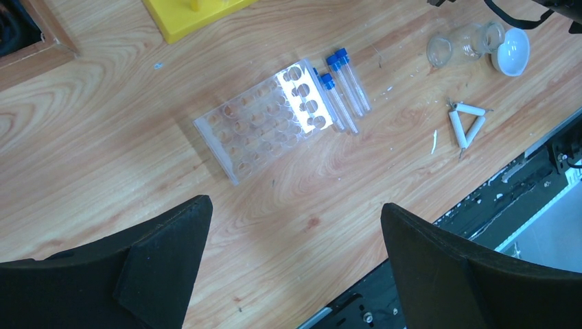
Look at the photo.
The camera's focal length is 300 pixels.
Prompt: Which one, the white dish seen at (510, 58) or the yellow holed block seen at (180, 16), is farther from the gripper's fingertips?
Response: white dish

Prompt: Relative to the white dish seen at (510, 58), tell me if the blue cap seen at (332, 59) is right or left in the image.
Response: left

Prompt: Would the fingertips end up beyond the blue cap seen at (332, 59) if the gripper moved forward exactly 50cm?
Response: yes

